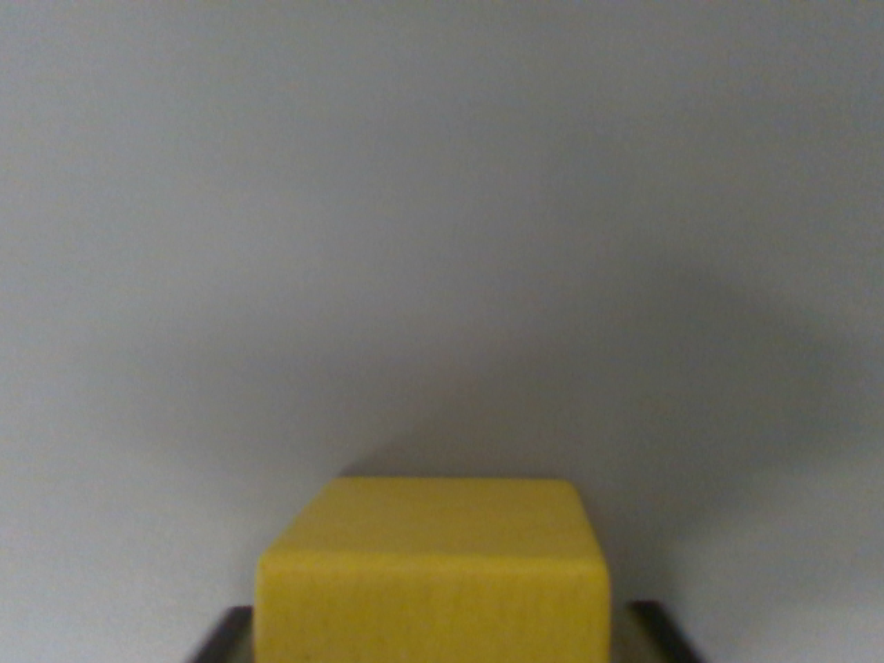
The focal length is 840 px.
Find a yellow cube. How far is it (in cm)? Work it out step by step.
Location: (394, 569)
Opposite edges: (257, 570), (605, 570)
Apparent size = 605 - 257 = 348 px
Actual size ~ 4.3 cm
Depth = focal length * actual size / apparent size = 840 * 4.3 / 348 = 10.4 cm
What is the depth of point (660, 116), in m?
0.14
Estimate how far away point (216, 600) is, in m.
0.15
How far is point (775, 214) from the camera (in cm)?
14.3
